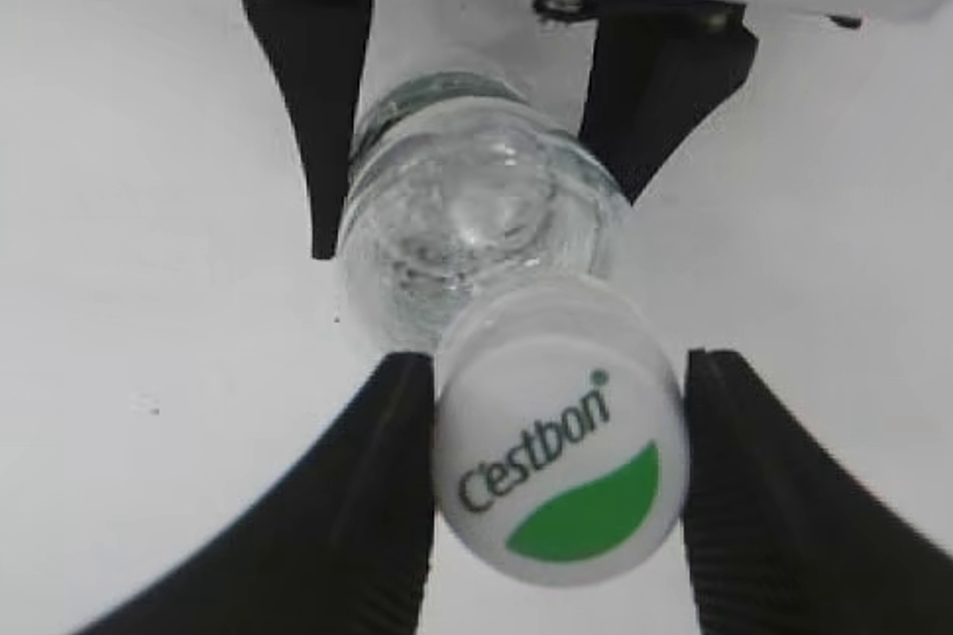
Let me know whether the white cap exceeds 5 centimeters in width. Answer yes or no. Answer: No.
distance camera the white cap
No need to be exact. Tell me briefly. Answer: About 10 centimeters from the camera.
